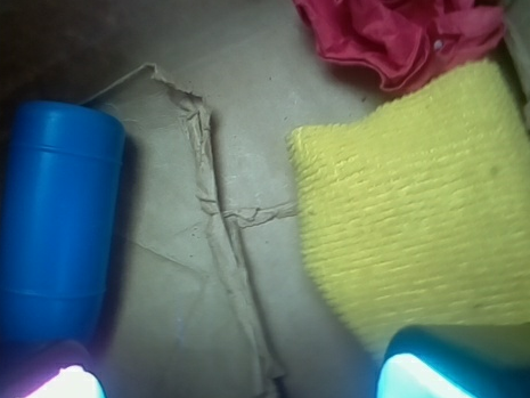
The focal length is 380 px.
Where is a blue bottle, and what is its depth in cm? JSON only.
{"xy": [67, 146], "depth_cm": 11.8}
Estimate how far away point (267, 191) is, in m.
0.13
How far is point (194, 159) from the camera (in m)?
0.14
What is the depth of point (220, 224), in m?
0.13
